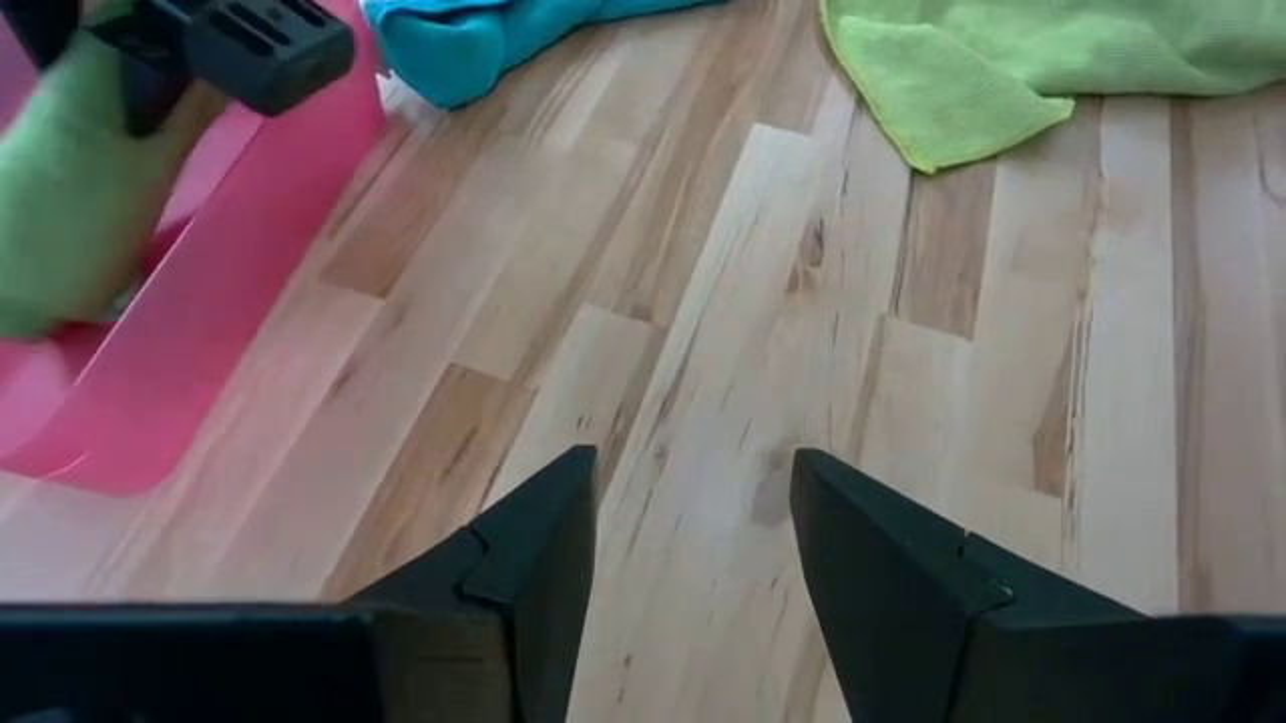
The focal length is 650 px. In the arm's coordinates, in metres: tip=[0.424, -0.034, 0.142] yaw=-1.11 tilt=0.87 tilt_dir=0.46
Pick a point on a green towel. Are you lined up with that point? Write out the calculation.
Green towel: at (967, 69)
Where the gripper would land if lowered straight down: (677, 619)
Error right in the picture: about 0.161 m
Error up in the picture: about 0.274 m
Picture right, in the arm's axes = (cos(yaw), sin(yaw)) = (cos(-1.11), sin(-1.11)) = (0.445, -0.896)
Picture up, in the arm's axes = (-sin(yaw), cos(yaw)) = (0.896, 0.445)
Move = error right * picture right + error up * picture up = 0.161 * (0.445, -0.896) + 0.274 * (0.896, 0.445) = (0.317, -0.022) m
New position = tip + move = (0.424, -0.034) + (0.317, -0.022) = (0.741, -0.056) m
Distance to move = sqrt(0.317^2 + (-0.022)^2) = 0.318 m
Lined up (within 0.02 m)? 0.318 >= 0.02, so no
